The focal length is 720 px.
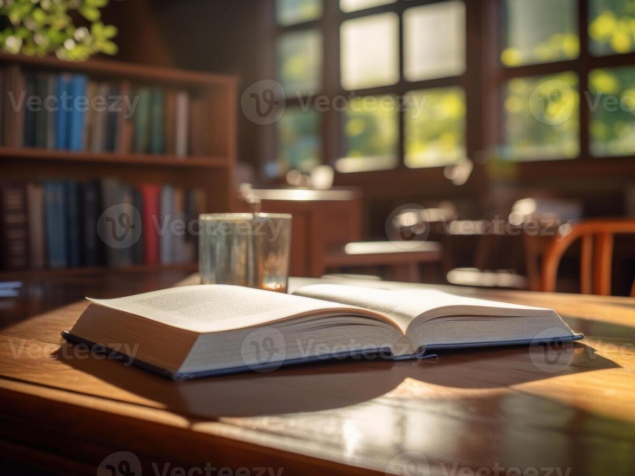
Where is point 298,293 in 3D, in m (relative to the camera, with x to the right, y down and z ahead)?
(-0.02, 0.07, 0.90)

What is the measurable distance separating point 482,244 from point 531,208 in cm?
81

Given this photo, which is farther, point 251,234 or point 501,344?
point 251,234

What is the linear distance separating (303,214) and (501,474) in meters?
2.12

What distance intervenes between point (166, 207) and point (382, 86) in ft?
13.1

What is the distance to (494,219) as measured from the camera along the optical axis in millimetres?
3477

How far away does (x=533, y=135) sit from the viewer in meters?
5.54

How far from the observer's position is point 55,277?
1.79 metres

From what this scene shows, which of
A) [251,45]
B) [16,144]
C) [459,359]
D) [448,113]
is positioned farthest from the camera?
[251,45]

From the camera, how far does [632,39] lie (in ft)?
16.6

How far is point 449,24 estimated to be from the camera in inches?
235

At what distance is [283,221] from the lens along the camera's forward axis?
3.29ft

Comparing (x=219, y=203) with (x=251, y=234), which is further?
(x=219, y=203)

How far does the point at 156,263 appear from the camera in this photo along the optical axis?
2652 mm

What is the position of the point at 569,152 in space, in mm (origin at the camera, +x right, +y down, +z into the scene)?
(1893, -643, 5334)

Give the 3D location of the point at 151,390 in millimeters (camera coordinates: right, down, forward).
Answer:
(-118, 108, 516)

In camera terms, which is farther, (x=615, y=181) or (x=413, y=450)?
(x=615, y=181)

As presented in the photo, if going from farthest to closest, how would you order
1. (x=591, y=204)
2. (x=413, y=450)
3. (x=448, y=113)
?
(x=448, y=113) → (x=591, y=204) → (x=413, y=450)

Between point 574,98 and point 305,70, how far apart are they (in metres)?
2.68

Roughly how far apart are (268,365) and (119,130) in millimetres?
2230

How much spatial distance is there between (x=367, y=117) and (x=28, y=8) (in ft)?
14.1

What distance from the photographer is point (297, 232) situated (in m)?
2.44

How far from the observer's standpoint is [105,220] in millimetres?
2491
